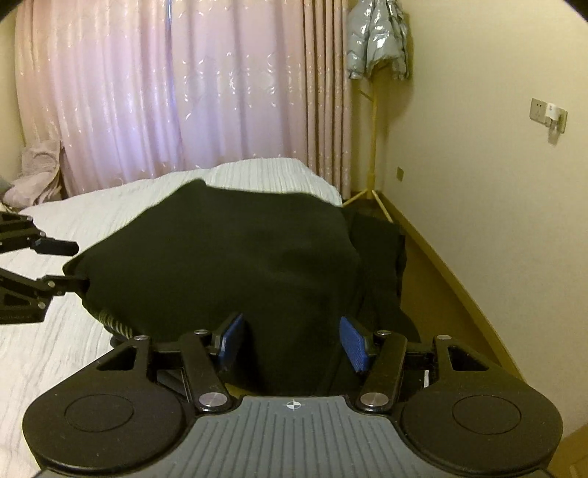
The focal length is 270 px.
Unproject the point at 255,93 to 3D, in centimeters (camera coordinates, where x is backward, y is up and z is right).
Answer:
(-145.1, 98.9, -24.4)

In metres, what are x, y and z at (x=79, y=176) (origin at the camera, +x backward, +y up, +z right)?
(-1.497, 0.586, -1.592)

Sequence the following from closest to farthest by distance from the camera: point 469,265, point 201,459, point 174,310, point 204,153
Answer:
point 201,459
point 174,310
point 469,265
point 204,153

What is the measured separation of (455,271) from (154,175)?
1.918 metres

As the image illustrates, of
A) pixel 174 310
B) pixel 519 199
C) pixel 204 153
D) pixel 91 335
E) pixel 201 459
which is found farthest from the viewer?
pixel 204 153

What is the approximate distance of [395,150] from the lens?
1.678 m

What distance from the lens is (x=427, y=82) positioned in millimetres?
1173

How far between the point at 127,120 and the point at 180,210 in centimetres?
169.2

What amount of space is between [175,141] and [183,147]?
7.0 cm

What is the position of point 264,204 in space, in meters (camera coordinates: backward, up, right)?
(-0.275, 0.053, -0.032)

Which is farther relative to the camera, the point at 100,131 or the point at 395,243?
the point at 100,131

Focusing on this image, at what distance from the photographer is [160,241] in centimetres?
24.0

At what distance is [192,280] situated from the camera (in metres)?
0.205

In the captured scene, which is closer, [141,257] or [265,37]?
[141,257]

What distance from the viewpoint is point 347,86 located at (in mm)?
1454

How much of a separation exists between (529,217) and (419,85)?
98.5 centimetres

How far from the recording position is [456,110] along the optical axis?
40.76 inches

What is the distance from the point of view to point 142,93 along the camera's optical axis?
128.7 cm

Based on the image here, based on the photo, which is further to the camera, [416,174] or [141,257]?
[416,174]

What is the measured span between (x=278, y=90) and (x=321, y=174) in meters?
0.652

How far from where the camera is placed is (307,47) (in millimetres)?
1291

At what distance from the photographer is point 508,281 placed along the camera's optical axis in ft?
2.997

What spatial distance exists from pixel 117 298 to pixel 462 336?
1337 millimetres
